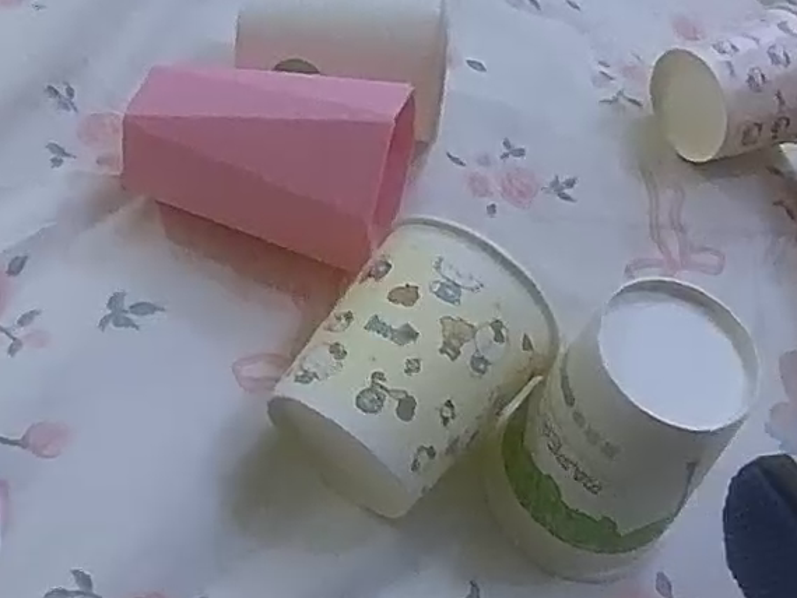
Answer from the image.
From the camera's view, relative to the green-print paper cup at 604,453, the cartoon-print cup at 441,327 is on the left.
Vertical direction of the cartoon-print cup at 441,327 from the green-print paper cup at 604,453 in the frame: up
